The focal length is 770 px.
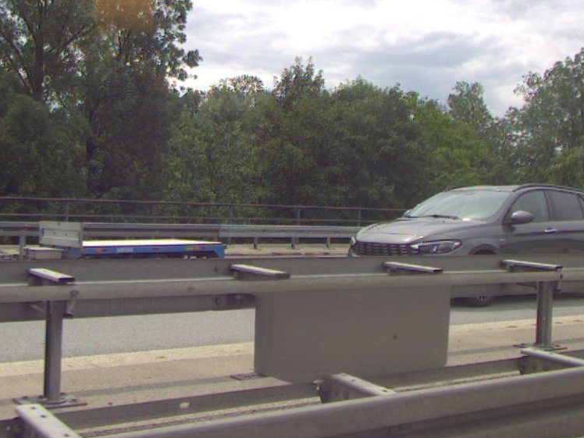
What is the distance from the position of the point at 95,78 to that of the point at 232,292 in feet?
107

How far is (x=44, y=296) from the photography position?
374 cm

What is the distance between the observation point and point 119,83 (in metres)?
39.1

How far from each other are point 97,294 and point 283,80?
39851 millimetres

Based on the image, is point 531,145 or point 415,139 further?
point 531,145

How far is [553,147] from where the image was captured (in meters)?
62.0

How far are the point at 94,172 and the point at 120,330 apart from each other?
31592mm

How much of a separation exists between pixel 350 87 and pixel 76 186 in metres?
17.3

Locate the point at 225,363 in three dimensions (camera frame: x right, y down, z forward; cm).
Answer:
(-40, 81, 449)

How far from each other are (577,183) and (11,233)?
56.3m

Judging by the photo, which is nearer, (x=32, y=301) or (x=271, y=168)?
(x=32, y=301)

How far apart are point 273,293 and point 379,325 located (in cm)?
252

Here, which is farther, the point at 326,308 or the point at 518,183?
the point at 518,183

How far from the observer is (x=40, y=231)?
33.7ft

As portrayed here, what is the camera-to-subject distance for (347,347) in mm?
5341

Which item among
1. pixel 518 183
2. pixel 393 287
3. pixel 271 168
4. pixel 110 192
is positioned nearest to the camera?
pixel 393 287

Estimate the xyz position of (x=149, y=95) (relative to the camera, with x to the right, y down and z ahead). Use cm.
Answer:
(-687, -568, 3623)

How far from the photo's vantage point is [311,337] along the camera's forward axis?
567cm

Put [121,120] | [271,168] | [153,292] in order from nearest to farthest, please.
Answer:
[153,292]
[121,120]
[271,168]

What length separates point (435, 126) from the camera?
45.6 meters

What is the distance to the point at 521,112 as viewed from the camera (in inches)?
2901

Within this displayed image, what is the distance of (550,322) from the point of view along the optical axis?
6847 mm

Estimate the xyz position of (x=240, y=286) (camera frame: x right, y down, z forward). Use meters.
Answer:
(-0.32, 0.39, 4.64)
